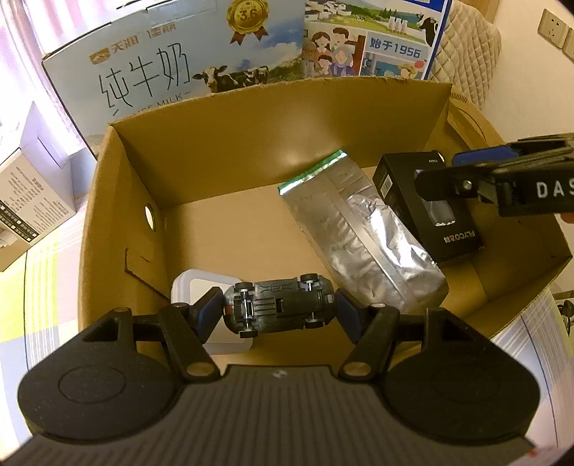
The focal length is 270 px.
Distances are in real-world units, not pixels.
**Report the point-to-point distance between the spot at pixel (137, 118) and the spot at pixel (108, 83). Round it.**
7 centimetres

**Report the point-to-point distance between the spot at pixel (144, 293) and the spot at pixel (79, 252). Round it.**
16 centimetres

**Report the point-to-point distance between the spot at pixel (413, 143) and the spot at pixel (207, 90). Round it.**
24 centimetres

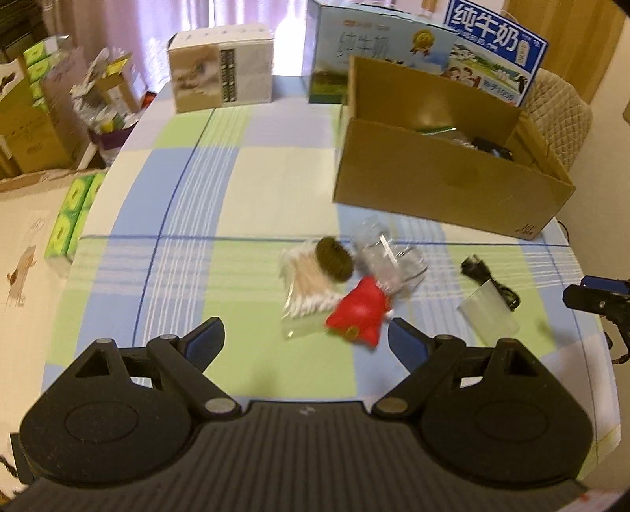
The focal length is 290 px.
**Report the point-to-point distance between the spot at pixel (495, 82) and the spot at pixel (164, 232). Round it.**
68 centimetres

**Report the point-to-point distance between the spot at pixel (262, 206) and the spot at pixel (322, 313). Round it.**
15 centimetres

**Report the point-to-point distance between the spot at pixel (401, 299) and the spot at pixel (437, 199). Round it.**
14 centimetres

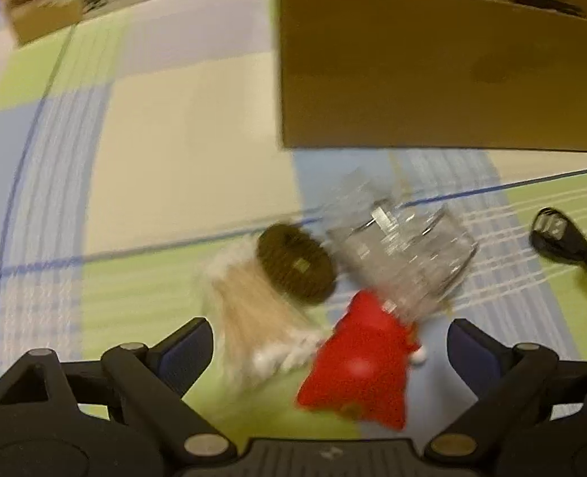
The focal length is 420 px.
**Report the point-to-point distance between the spot at pixel (6, 85) and the spot at pixel (327, 422). Round it.**
41 centimetres

**Report the point-to-point distance between the spot at pixel (86, 73) and the spot at pixel (489, 297). Round it.**
37 centimetres

**Report the point-to-point distance between the spot at pixel (126, 269) and the spot at pixel (18, 64). Round it.**
29 centimetres

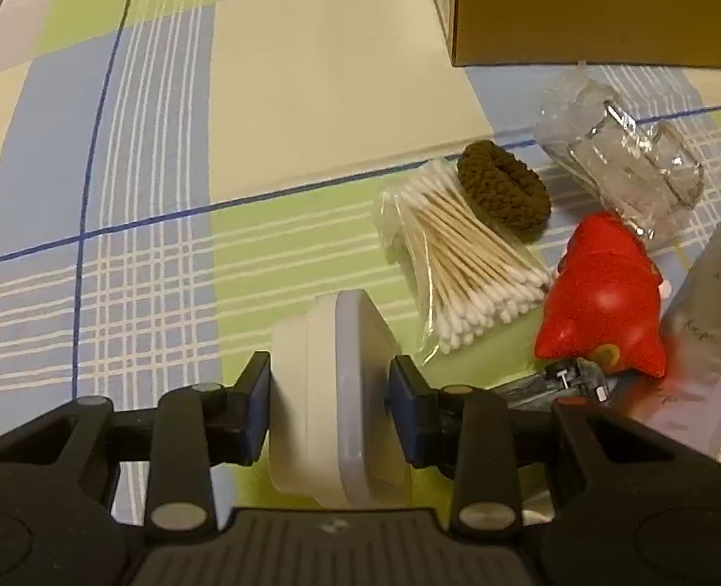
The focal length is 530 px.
**Report the point-to-point distance between the spot at pixel (376, 389) and the spot at pixel (21, 291). Round it.**
20 centimetres

**Report the point-to-point distance between the spot at pixel (459, 190) and the spot at pixel (305, 116). Round it.**
10 centimetres

**Report the point-to-point distance between the spot at pixel (267, 166) and the spot at pixel (229, 323). Round it.**
8 centimetres

